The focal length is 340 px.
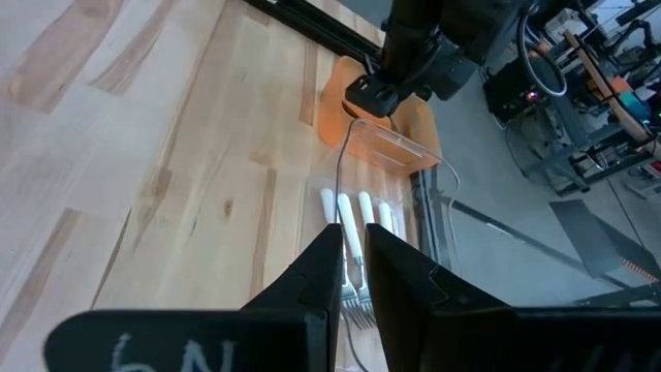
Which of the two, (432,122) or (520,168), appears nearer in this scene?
(432,122)

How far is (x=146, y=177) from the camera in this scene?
0.315 m

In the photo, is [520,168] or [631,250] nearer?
[520,168]

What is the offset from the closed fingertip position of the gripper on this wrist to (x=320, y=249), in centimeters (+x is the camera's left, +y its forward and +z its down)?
(1.2, -2.5, -0.2)

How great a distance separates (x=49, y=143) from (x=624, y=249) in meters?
4.748

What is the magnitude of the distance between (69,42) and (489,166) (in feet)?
9.524

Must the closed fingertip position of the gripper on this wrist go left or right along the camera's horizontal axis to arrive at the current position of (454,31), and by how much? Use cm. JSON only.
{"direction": "right", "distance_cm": 11.4}

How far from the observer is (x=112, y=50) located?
1.180ft

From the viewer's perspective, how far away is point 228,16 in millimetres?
496

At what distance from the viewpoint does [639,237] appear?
401.5 centimetres

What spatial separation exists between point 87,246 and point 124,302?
0.053 m

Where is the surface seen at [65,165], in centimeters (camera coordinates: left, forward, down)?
(22.2, 28.2, -1.5)

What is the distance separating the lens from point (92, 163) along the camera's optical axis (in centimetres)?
29.4

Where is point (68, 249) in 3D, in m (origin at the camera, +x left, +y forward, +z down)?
(0.199, 0.255, 0.051)

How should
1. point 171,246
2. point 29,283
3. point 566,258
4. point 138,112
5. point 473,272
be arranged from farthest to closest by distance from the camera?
point 566,258, point 473,272, point 138,112, point 171,246, point 29,283

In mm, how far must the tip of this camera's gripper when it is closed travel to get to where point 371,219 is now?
338

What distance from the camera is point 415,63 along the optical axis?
388mm

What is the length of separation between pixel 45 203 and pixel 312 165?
27.3cm

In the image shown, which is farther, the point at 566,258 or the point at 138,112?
the point at 566,258

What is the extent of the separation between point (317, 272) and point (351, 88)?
0.351 m

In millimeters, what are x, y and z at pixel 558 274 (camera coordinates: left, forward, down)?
(-1744, 2522, 687)

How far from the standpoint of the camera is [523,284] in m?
2.194

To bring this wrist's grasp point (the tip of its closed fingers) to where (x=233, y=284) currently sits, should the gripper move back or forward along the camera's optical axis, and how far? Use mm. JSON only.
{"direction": "forward", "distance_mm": 203}

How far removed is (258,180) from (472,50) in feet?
0.852

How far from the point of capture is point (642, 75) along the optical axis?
3.009 metres

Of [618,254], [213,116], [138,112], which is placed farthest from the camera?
[618,254]

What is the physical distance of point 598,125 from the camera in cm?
312.9
